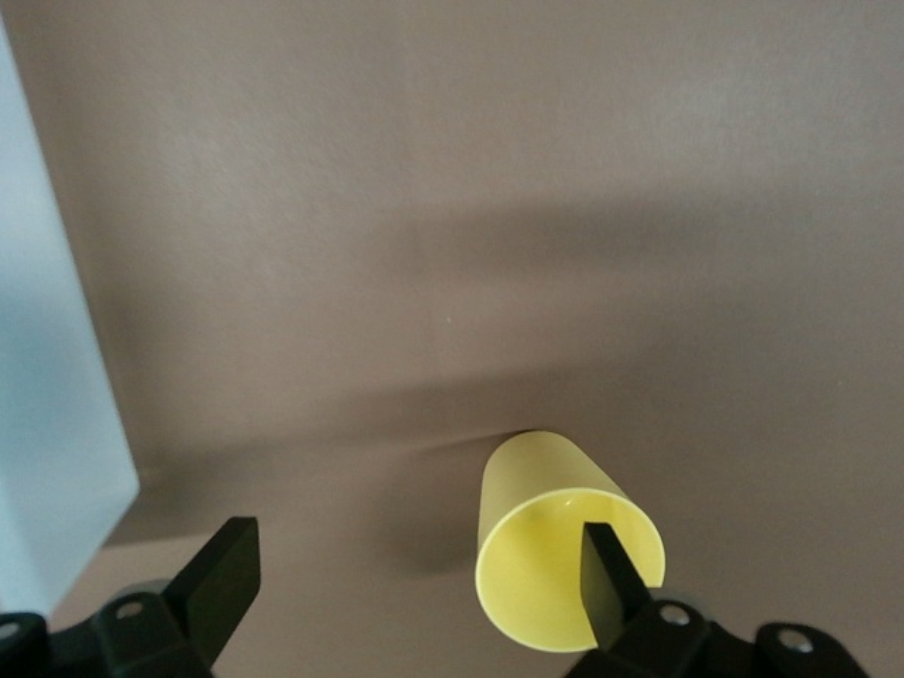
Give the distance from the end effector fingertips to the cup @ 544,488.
0.067 metres.

